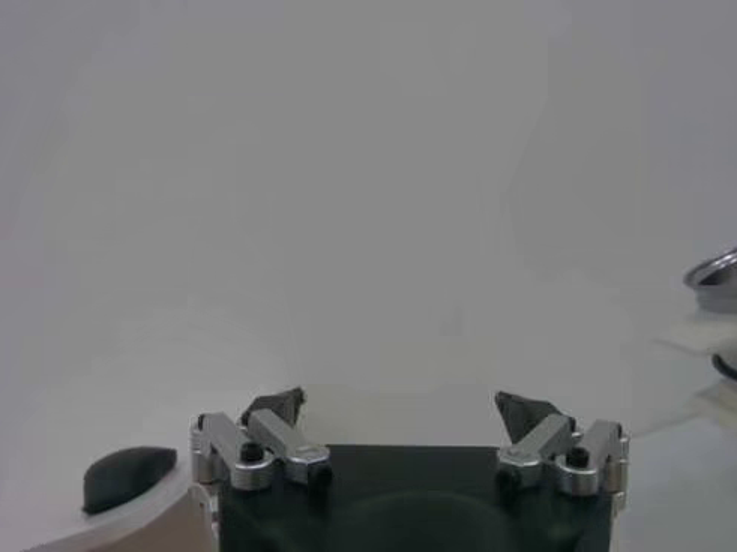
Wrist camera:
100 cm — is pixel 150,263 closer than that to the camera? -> Yep
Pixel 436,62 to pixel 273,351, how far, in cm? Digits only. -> 44.2
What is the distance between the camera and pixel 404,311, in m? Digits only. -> 0.669
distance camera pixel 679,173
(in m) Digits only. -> 0.610
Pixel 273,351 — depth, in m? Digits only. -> 0.699
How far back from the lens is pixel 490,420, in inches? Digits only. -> 26.5
